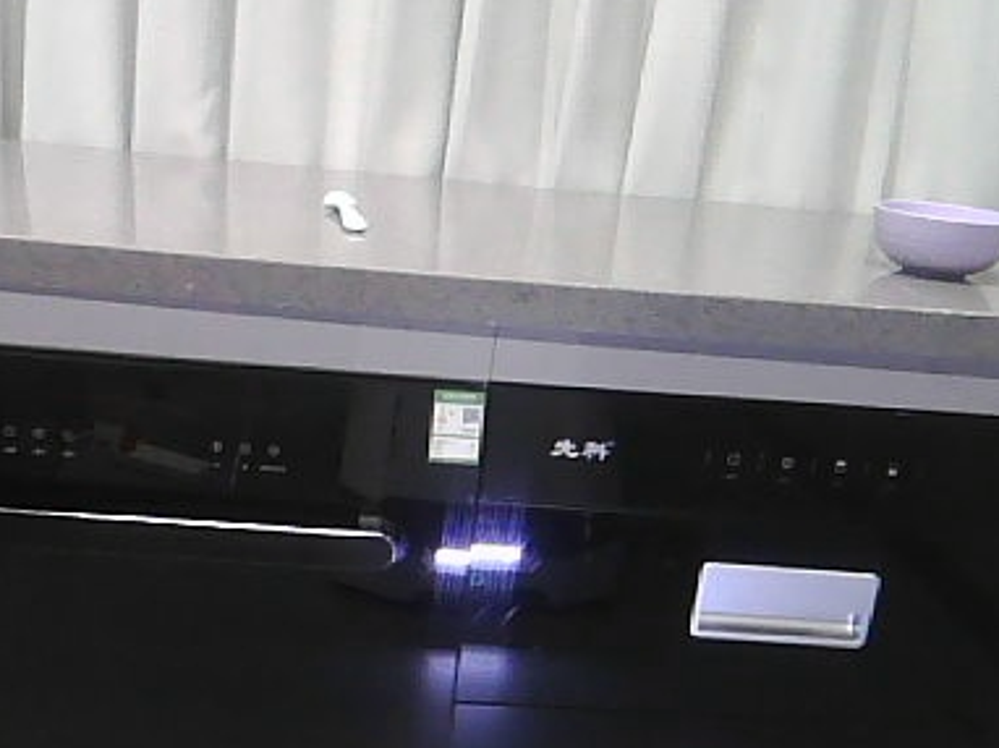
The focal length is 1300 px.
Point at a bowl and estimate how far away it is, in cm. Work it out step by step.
Pixel: (937, 239)
Edges: (941, 275), (949, 205)
Apparent size = √((949 − 941)² + (275 − 205)²) = 70 px
Actual size ≈ 6.1 cm
Depth = focal length × actual size ÷ apparent size = 1300 × 6.1 ÷ 70 = 113.3 cm
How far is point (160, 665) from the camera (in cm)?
114.7
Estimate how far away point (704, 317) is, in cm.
101.9
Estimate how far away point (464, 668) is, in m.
1.159
